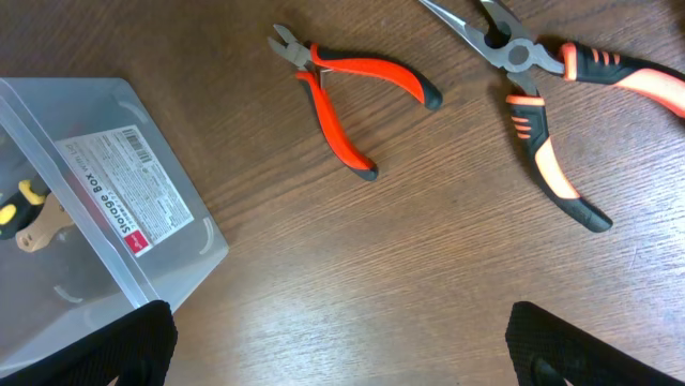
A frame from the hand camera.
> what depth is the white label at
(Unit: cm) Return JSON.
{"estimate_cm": 22.5}
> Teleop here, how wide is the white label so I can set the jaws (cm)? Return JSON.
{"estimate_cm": 8.1}
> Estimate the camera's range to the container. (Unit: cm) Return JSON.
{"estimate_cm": 21.6}
